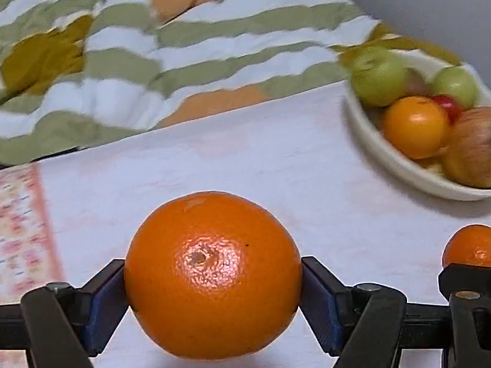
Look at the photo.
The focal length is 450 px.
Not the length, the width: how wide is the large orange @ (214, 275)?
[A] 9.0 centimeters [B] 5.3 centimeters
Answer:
B
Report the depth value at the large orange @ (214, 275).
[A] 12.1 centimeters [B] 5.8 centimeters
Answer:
A
